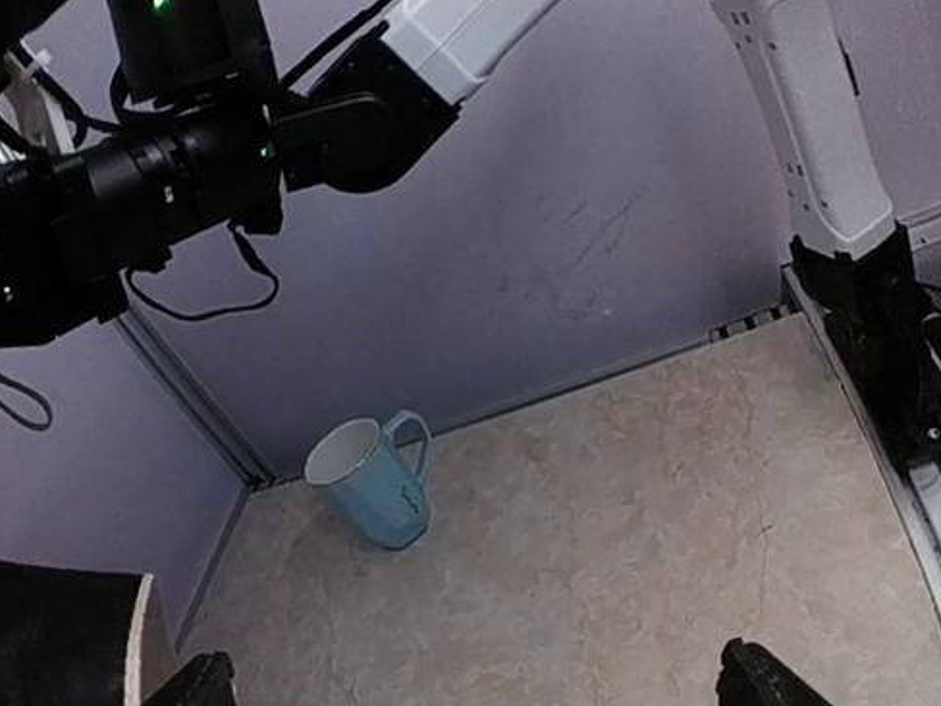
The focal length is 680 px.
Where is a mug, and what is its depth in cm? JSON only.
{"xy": [367, 477], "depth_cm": 57.5}
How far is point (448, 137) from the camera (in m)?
0.65
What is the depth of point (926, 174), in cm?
58.6
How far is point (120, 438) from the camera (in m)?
0.73
